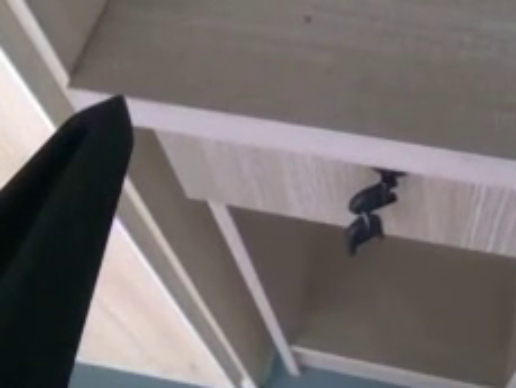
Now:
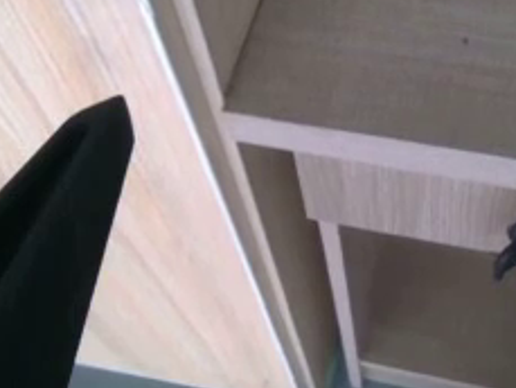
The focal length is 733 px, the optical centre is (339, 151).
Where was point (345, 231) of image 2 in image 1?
[236, 211]
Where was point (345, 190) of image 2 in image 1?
[212, 168]
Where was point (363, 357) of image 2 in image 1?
[294, 342]
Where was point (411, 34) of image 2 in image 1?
[258, 13]
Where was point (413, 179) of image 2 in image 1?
[266, 154]
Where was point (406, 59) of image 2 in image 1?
[250, 37]
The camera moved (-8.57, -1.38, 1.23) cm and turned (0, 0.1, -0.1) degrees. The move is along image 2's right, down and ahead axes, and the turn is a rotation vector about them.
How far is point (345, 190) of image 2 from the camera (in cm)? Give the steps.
Same point in image 1: (212, 168)
Lens distortion: small
With the camera's turn undone = (212, 168) rotated by (0, -0.1, 0.1) degrees = (211, 168)
Parallax in x = 211 - 345 = -134 px
Pixels from centre = 211 - 339 = -128 px
Depth = (focal length · move right - pixels from centre · move ahead) / parallax = (733 · (-8.57) - (-128) · 1.23) / (-134) = (-6281.81 - (-157.44)) / (-134) = -6124.37 / (-134) = 45.7 cm
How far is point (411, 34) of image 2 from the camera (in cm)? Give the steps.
Same point in image 1: (258, 13)
Lens distortion: small
With the camera's turn undone = (258, 13) rotated by (0, -0.1, 0.1) degrees = (257, 13)
Parallax in x = 257 - 411 = -154 px
Pixels from centre = 257 - 339 = -82 px
Depth = (focal length · move right - pixels from centre · move ahead) / parallax = (733 · (-8.57) - (-82) · 1.23) / (-154) = (-6281.81 - (-100.86)) / (-154) = -6180.95 / (-154) = 40.1 cm
